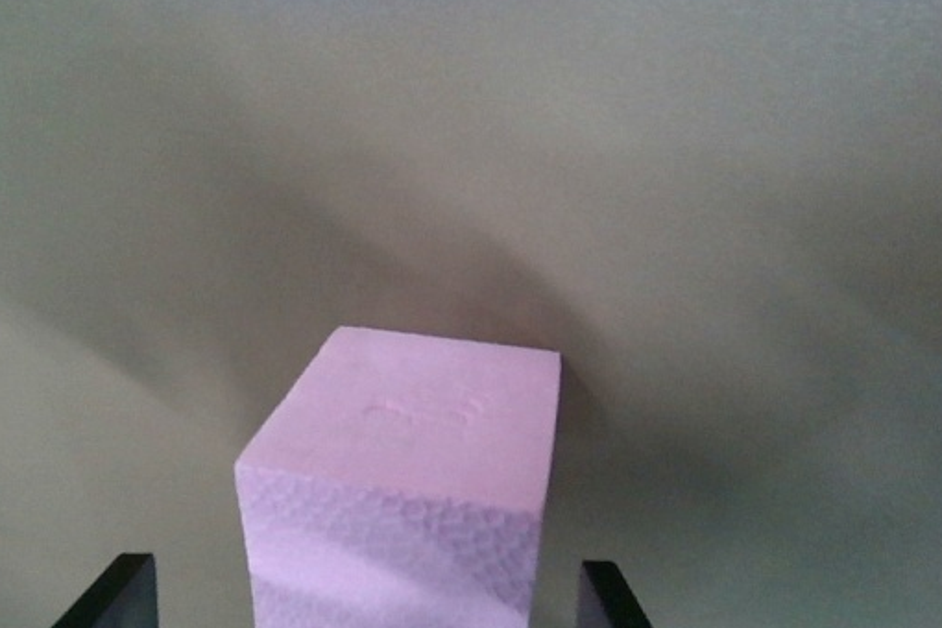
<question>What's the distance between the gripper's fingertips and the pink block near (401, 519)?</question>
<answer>about 42 mm</answer>
